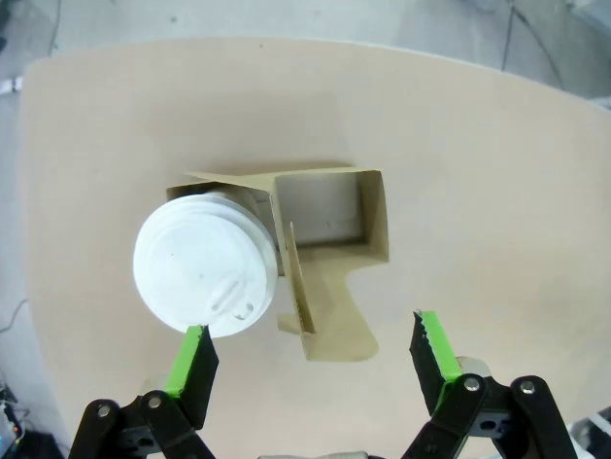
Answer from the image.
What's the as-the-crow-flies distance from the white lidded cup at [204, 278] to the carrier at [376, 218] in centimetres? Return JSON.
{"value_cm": 19.3}
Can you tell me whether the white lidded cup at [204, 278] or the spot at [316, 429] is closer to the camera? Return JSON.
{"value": "white lidded cup at [204, 278]"}
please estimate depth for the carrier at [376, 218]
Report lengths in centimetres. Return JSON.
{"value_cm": 34.1}
